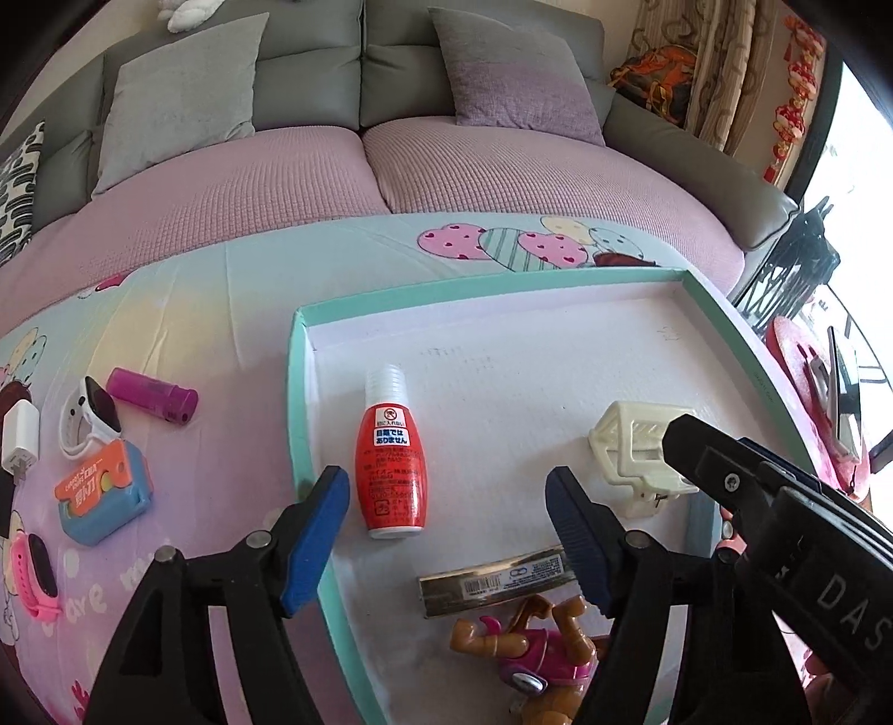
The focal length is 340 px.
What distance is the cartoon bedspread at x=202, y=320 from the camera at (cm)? 18.0
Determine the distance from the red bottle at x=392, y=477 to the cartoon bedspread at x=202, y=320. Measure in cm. 16.7
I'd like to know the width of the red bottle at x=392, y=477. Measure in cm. 2.7
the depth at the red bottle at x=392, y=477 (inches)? 4.9
